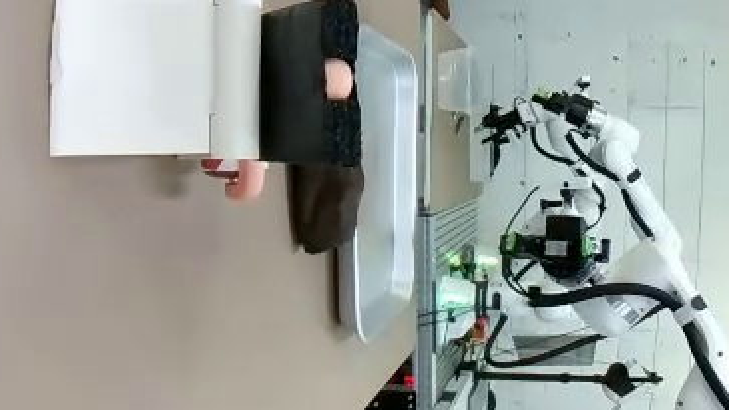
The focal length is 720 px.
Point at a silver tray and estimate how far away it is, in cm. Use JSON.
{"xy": [379, 261], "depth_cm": 94.6}
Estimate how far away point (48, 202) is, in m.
0.34
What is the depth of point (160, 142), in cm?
35.9
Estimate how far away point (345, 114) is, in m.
0.35
